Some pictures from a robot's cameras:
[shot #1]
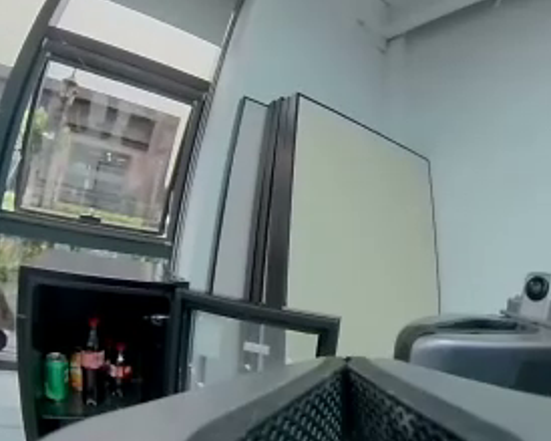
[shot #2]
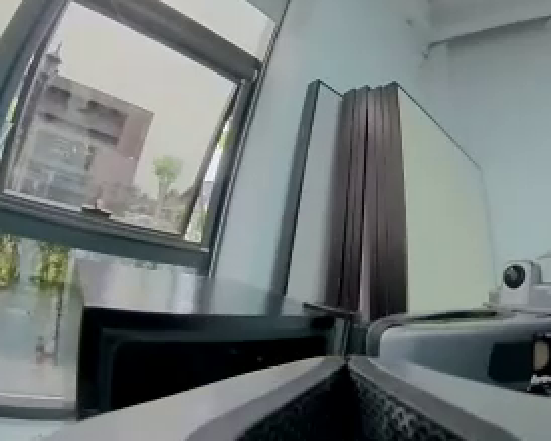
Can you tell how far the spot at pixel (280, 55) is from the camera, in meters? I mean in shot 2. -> It's about 1.21 m away.
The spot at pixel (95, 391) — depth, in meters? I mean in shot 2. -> I'd say 0.28 m.
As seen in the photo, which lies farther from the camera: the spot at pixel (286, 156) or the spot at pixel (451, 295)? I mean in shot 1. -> Looks like the spot at pixel (451, 295).
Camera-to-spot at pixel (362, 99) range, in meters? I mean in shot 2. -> Looks like 1.02 m.
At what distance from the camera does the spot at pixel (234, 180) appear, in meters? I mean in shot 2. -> That's 1.21 m.
